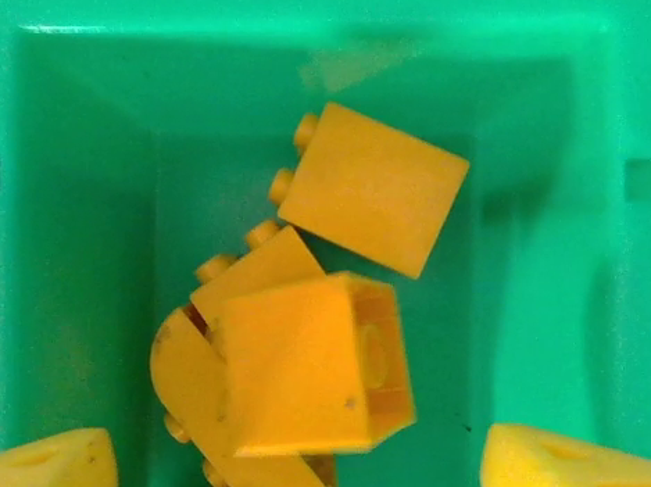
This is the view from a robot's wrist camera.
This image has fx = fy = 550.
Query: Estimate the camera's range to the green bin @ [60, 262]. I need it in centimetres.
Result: 10.6 centimeters
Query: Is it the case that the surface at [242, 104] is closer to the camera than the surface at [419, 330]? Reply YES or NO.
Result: YES
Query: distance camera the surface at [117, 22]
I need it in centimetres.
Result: 9.2 centimeters
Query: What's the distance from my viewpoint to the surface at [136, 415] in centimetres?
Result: 15.0 centimeters
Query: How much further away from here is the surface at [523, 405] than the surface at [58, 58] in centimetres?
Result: 3.0 centimeters
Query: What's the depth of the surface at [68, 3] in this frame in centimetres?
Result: 9.2 centimeters
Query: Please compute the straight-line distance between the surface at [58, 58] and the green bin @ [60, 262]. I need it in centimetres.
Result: 4.0 centimeters
